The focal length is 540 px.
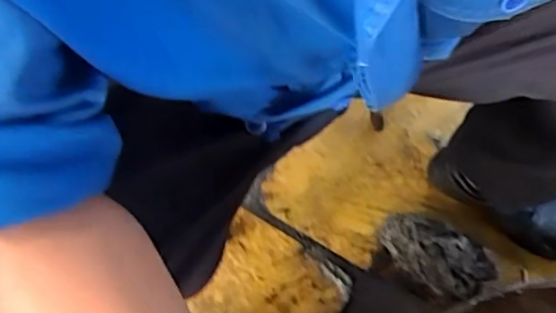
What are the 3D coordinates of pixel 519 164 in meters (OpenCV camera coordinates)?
(0.315, 0.011, 0.706)

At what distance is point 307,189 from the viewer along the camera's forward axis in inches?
37.10

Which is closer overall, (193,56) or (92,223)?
(92,223)

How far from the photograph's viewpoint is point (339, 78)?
479mm

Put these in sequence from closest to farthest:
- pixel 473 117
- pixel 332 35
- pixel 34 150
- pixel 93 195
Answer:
pixel 34 150, pixel 93 195, pixel 332 35, pixel 473 117

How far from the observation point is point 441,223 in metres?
0.872

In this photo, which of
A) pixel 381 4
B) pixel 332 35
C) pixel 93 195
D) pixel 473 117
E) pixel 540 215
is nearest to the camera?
pixel 381 4

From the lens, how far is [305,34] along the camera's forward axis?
37.2 centimetres

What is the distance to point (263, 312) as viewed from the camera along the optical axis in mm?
874

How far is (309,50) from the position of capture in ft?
1.289

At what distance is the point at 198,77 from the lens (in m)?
0.380

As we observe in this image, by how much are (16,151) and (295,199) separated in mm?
671

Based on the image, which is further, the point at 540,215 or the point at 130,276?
the point at 540,215

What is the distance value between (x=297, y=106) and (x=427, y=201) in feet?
1.736

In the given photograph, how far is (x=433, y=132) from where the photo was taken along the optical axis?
97.8 centimetres

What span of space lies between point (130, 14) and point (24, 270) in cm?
15.0

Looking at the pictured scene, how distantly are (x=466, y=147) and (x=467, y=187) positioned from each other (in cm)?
10.3

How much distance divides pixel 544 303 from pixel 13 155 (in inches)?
18.07

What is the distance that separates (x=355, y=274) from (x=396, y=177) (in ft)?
0.634

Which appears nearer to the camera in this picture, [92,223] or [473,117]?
[92,223]

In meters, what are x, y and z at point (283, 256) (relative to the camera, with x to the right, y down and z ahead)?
(0.009, 0.167, 0.910)

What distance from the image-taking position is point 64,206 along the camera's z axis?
314 mm

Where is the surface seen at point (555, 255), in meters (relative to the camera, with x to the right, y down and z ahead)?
(0.442, 0.157, 0.864)
